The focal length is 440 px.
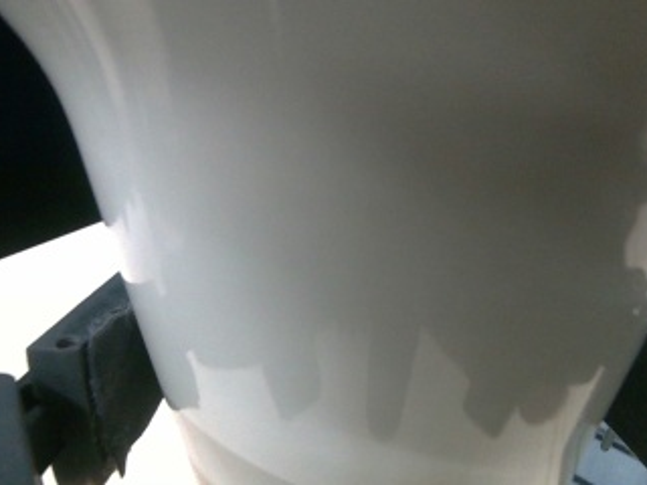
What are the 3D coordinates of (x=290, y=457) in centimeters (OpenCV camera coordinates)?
(-0.5, 3.2, 6.4)

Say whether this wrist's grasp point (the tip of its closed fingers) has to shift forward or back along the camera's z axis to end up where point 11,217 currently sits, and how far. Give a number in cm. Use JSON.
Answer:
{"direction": "forward", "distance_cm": 33.0}

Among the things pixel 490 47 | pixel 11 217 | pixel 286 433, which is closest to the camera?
pixel 490 47

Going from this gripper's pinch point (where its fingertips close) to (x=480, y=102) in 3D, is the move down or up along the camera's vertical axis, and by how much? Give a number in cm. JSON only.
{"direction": "up", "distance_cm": 1.9}

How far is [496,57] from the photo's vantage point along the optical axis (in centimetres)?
3.6

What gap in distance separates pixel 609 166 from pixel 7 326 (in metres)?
0.388

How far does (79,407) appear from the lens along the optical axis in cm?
6.4

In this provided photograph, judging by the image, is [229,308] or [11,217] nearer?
[229,308]

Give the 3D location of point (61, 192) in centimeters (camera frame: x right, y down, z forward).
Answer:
(-28.2, -5.3, 47.3)

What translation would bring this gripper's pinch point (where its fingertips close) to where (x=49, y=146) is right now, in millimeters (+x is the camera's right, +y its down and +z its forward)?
(-303, -110, 357)

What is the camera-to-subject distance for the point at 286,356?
0.054m

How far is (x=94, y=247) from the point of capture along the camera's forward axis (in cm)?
41.8

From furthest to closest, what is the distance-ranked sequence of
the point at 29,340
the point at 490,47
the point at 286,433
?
the point at 29,340 → the point at 286,433 → the point at 490,47

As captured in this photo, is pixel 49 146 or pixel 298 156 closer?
pixel 298 156

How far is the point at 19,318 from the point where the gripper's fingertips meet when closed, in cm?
32.7

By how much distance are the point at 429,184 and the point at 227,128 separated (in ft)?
0.066

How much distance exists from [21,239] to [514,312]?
0.509m

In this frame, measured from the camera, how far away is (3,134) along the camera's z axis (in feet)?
1.461

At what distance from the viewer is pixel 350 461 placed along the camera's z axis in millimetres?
62

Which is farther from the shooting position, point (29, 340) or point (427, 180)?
point (29, 340)

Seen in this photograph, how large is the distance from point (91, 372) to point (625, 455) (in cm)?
22.4

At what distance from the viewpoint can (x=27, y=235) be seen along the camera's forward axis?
0.444 m

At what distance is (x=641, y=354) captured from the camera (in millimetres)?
71

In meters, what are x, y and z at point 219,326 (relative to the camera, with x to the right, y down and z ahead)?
(-0.013, 0.011, 0.055)

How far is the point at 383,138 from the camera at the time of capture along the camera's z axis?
0.131ft
